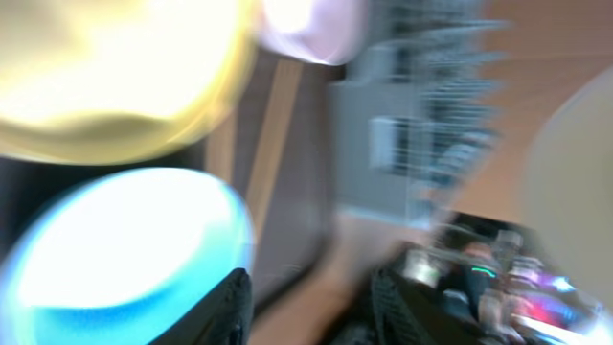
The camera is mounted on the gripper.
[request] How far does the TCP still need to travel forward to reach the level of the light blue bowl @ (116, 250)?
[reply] 7.9 cm from the fingertips.
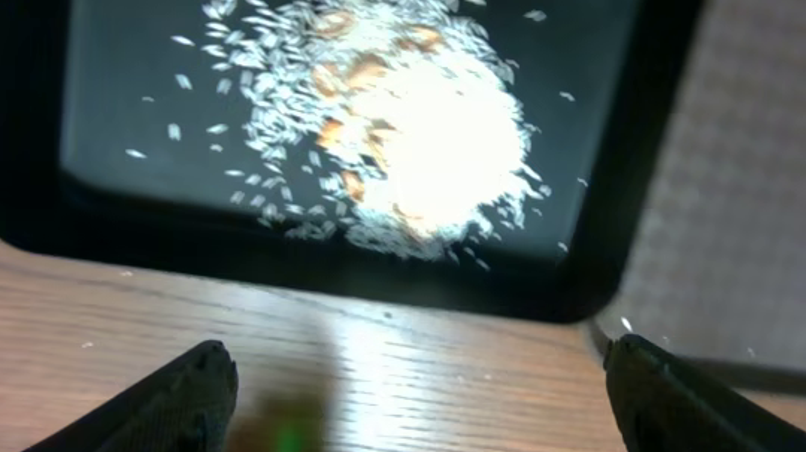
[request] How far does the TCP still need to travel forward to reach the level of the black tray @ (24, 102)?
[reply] 11.7 cm from the fingertips.
